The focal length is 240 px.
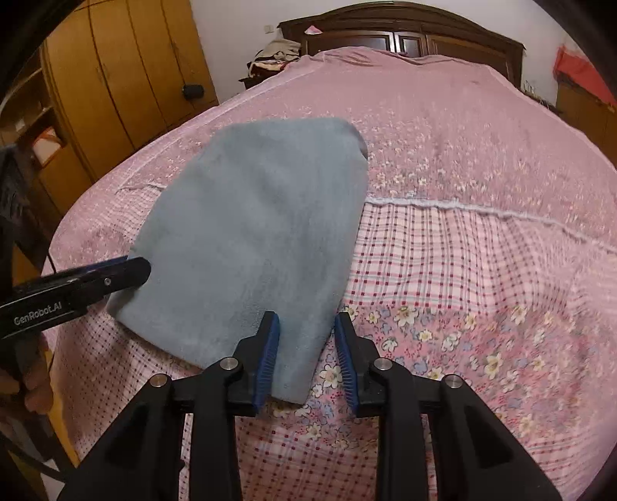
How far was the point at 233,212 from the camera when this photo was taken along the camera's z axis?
142 millimetres

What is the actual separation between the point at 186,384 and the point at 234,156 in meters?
0.159

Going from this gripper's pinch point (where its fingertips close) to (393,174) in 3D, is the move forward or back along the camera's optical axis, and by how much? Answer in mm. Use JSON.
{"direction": "forward", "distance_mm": 56}

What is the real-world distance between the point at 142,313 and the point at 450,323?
0.563ft

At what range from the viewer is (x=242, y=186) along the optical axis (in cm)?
15.2

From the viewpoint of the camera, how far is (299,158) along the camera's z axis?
16.3 centimetres

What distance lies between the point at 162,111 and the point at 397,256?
232.2 centimetres

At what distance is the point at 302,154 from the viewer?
0.165 m

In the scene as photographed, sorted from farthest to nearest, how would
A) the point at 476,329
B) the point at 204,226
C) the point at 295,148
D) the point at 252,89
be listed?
the point at 252,89, the point at 295,148, the point at 204,226, the point at 476,329

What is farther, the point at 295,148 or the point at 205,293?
the point at 295,148

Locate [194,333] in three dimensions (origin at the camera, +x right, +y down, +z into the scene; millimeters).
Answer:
(-59, 39, 109)

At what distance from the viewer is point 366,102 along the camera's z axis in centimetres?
35.7

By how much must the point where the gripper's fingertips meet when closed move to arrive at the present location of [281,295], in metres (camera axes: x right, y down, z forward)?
(-0.015, -0.018, -0.010)

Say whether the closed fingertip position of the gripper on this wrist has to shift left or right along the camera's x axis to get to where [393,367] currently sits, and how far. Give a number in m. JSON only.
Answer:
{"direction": "right", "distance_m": 0.028}

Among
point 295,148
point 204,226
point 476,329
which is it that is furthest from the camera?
point 295,148

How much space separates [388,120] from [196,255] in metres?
0.299

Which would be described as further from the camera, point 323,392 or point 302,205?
point 302,205

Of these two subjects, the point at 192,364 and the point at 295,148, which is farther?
the point at 295,148

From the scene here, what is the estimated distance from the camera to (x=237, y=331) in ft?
0.360

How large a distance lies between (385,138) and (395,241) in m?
0.159

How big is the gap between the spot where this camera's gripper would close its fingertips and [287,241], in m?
0.048

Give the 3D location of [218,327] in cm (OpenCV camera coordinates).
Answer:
(-4.6, 3.5, 11.1)

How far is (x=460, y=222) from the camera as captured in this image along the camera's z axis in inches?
5.53

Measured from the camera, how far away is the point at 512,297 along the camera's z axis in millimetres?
98

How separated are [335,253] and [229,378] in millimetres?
86

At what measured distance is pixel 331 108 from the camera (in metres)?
0.351

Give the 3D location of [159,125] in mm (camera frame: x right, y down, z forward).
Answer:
(-1303, -1165, 1539)
